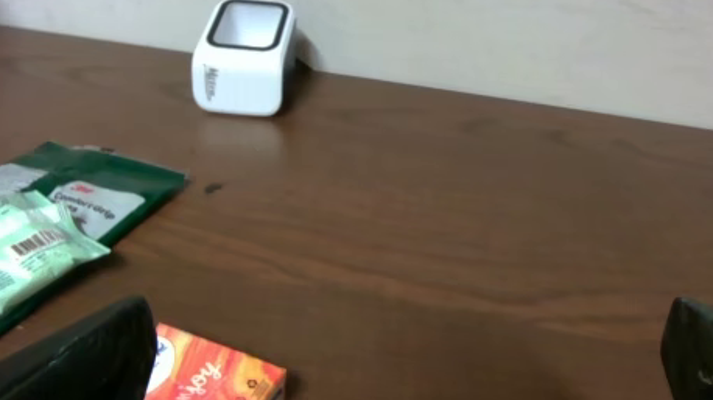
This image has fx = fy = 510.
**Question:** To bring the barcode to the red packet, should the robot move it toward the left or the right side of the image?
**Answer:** right

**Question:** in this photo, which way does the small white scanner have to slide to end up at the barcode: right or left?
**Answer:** left

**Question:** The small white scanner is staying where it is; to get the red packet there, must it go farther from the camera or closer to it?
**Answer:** farther

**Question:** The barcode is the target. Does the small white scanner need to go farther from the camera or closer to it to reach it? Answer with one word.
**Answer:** closer

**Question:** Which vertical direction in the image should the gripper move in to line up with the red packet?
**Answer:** down

